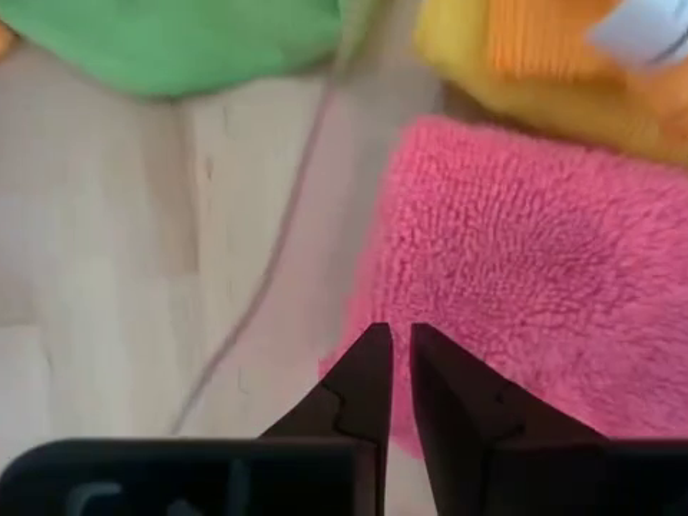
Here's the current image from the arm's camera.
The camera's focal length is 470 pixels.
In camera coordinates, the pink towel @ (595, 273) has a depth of 15 cm.
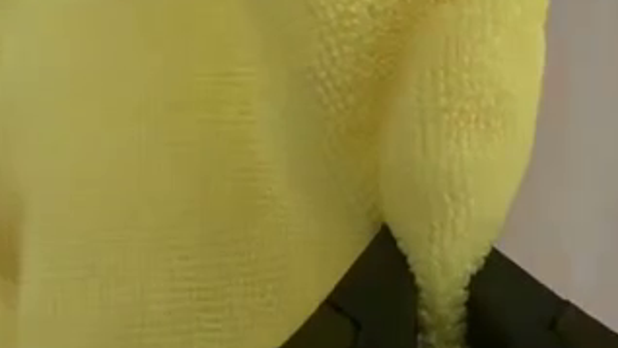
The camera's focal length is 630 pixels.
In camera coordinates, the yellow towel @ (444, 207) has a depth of 9 cm.
